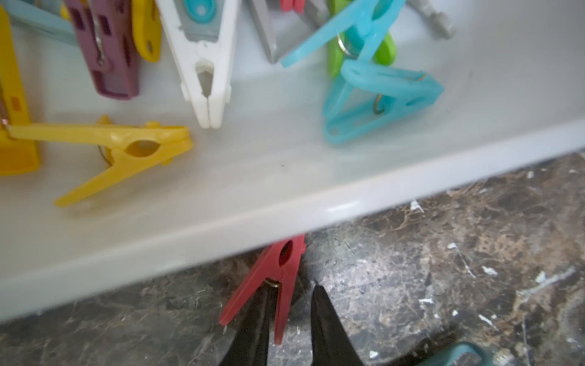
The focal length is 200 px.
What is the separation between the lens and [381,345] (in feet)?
0.364

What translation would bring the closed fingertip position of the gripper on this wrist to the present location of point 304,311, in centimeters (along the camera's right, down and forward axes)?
(0.8, 1.1, 0.9)

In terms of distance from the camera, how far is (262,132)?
0.310 ft

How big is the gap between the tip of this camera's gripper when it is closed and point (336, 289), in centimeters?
2.7

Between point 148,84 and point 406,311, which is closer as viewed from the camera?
point 148,84

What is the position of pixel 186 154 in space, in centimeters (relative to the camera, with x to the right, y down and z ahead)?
(-4.5, -1.2, 9.0)

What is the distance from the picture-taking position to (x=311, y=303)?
10.5cm

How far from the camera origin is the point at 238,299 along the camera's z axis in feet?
0.310

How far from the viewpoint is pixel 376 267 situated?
4.27 inches

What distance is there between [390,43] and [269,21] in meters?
0.053

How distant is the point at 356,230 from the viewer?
0.349 ft

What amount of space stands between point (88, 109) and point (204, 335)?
108 millimetres

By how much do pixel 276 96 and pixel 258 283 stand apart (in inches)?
3.16

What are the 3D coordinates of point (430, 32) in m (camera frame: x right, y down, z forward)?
(0.071, -0.071, 0.102)

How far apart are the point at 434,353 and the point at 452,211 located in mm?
75

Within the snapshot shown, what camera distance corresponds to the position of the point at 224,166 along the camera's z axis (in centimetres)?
9.1

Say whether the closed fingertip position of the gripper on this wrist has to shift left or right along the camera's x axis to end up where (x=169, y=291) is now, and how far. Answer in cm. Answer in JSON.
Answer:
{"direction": "left", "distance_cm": 5.7}

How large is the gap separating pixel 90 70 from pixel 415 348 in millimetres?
192

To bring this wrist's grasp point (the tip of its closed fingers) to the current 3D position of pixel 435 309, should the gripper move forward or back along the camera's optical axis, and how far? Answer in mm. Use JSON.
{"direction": "forward", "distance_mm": 19}

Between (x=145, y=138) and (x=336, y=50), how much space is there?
83 mm

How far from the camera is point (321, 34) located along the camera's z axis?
0.077 m

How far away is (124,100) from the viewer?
87 mm

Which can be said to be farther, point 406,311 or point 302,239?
point 406,311

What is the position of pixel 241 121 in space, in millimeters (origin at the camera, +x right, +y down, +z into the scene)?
(-22, -26, 93)
